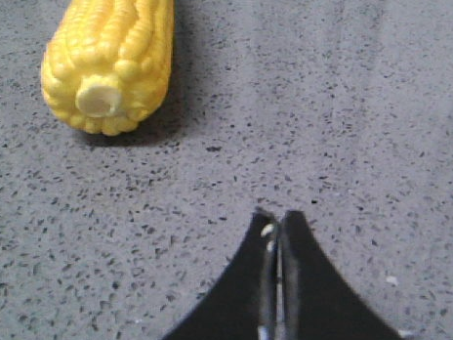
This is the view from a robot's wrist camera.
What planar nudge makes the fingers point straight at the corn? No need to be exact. Move the gripper 6cm to the left and 3cm up.
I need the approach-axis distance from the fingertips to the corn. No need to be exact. 8cm more.
